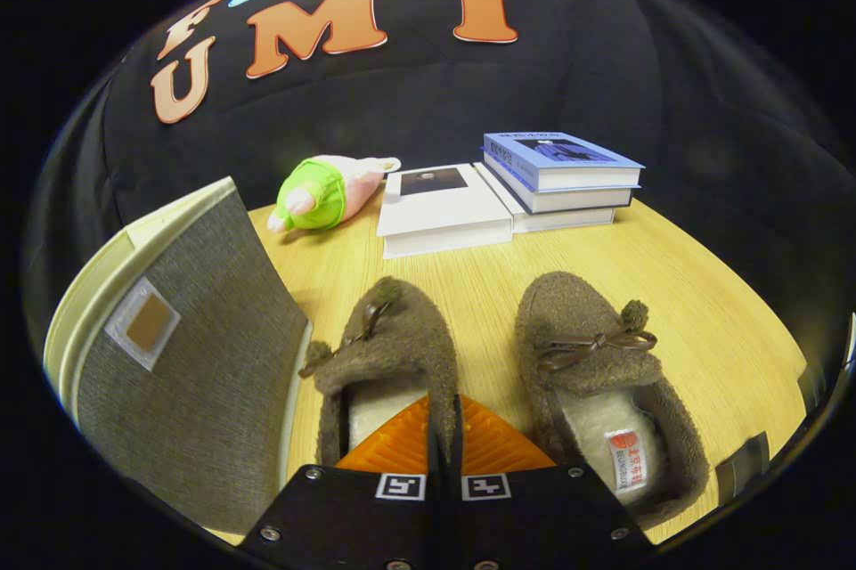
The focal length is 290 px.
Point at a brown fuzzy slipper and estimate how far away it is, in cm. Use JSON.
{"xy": [390, 366], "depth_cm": 13.2}
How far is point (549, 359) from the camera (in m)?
0.133
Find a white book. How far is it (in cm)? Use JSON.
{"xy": [445, 213], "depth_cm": 35.9}
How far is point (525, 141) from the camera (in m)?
0.412
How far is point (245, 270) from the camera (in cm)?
15.6
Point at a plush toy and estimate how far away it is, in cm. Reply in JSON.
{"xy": [330, 183], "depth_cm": 35.6}
